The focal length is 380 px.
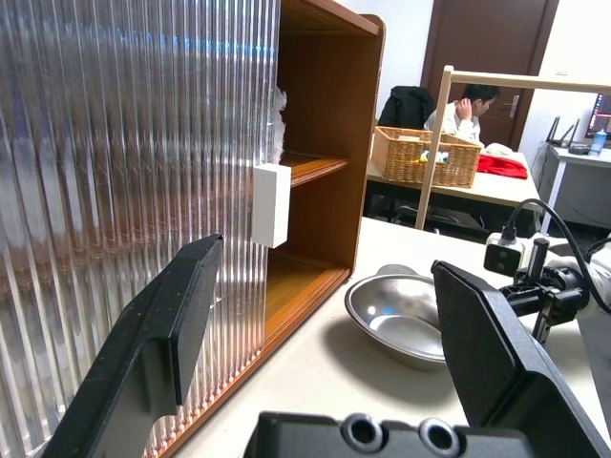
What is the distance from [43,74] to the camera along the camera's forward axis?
0.433ft

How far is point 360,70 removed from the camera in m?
0.411

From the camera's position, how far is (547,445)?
0.066 meters

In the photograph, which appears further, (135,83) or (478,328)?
(135,83)

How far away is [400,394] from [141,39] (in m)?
0.318

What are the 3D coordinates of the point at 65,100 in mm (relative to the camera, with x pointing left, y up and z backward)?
(91, 49, -140)

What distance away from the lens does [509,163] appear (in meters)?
1.248

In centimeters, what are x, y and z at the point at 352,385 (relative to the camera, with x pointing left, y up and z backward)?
(-4.2, -13.8, -33.2)

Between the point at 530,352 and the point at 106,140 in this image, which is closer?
the point at 530,352

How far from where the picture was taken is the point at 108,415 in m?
0.059

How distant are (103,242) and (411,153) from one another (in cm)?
95.0

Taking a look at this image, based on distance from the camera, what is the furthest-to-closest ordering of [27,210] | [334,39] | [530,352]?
[334,39] > [27,210] > [530,352]

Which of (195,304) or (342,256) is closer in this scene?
(195,304)

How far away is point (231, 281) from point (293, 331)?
160 millimetres

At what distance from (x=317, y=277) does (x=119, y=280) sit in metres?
0.317

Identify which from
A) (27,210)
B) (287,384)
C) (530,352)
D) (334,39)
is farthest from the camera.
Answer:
(334,39)

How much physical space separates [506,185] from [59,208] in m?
1.148

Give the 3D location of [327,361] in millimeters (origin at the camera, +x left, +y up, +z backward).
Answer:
(-22, -126, -360)

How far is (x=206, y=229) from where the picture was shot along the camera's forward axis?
0.228 m

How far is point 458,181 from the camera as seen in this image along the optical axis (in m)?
1.017

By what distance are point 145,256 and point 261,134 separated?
116 mm

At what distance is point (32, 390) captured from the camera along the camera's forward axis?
0.513 ft

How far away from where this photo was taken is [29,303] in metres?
0.147
